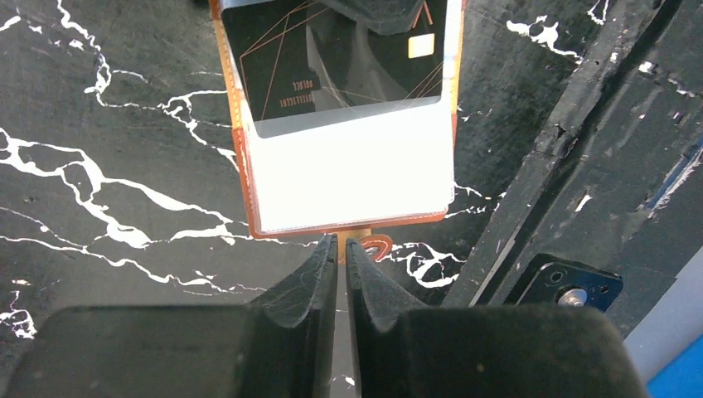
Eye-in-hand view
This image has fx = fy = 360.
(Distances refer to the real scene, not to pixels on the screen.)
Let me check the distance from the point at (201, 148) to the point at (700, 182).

28.2 centimetres

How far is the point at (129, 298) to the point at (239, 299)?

6.0 centimetres

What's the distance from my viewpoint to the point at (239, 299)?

20.7 centimetres

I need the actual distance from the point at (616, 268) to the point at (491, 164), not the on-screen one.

12.9 centimetres

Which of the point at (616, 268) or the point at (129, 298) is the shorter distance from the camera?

the point at (129, 298)

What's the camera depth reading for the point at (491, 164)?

18.9 centimetres

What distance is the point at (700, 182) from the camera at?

21.0 centimetres

